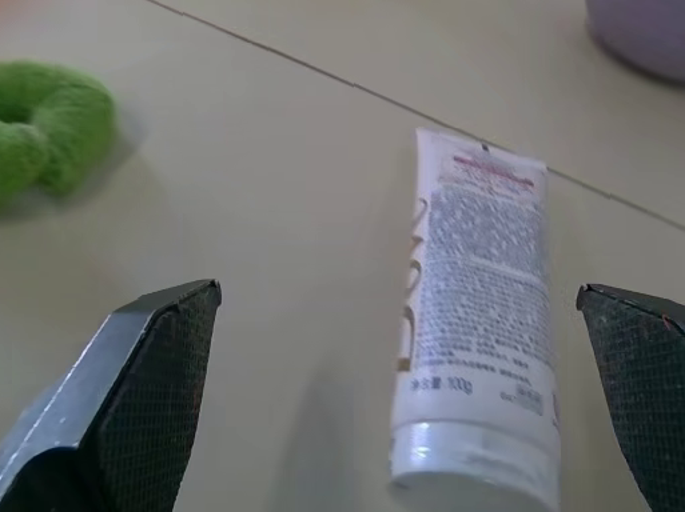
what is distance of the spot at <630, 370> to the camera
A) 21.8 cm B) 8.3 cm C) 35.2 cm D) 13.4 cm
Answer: B
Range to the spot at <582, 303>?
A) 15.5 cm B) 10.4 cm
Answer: B
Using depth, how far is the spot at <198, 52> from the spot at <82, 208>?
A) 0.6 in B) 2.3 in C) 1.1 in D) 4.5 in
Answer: D
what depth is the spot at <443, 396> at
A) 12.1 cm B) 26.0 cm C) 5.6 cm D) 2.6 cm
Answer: A
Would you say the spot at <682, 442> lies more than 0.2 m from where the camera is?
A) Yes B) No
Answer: B
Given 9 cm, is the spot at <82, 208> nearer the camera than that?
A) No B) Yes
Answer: A
